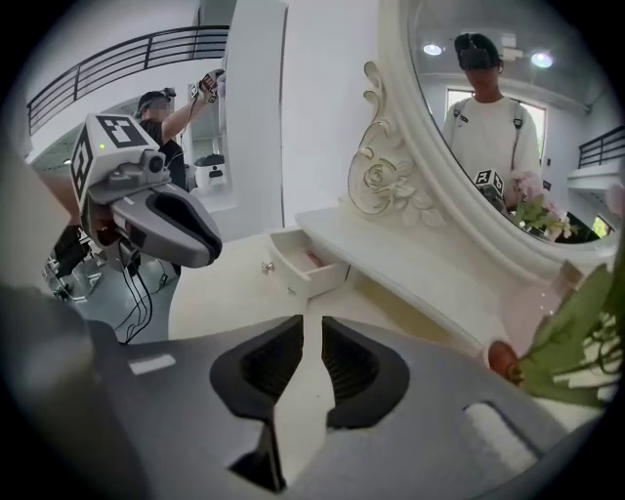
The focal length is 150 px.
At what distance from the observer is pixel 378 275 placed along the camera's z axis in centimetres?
17.3

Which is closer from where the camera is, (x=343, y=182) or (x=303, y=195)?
(x=343, y=182)

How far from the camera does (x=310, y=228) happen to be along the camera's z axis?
0.895 feet

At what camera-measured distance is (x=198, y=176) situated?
1450 mm

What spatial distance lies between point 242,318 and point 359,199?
318 millimetres

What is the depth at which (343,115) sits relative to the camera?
0.978 feet

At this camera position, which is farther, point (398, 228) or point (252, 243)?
point (252, 243)

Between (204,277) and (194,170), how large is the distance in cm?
196.8

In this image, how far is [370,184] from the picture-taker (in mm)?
254

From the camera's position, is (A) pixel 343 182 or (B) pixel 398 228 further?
(A) pixel 343 182

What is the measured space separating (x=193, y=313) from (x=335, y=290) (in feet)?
0.841

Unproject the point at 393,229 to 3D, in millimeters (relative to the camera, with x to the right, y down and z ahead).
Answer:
(154, -33, 261)

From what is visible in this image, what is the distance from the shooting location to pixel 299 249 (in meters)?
0.348

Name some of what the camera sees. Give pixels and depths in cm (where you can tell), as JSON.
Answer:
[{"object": "low shelf", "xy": [390, 255], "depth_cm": 20.5}, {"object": "small vase", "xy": [503, 357]}]

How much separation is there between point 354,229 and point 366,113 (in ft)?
0.858

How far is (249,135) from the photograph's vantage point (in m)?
0.545

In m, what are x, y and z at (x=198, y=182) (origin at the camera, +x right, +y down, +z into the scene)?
(-1.405, -0.791, 1.472)

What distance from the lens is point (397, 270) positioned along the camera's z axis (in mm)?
175
